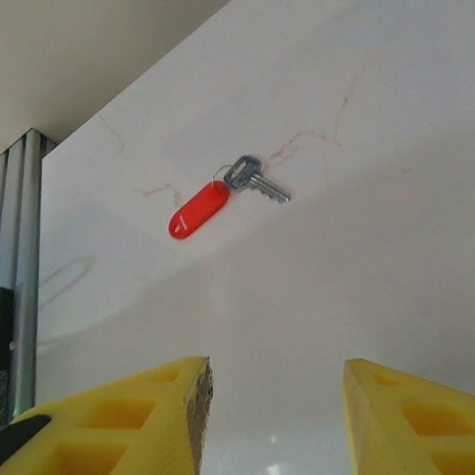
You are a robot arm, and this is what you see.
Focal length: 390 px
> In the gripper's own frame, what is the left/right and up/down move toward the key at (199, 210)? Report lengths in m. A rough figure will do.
Left: 0.05 m and down: 0.02 m
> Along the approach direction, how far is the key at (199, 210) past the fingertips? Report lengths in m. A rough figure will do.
0.16 m
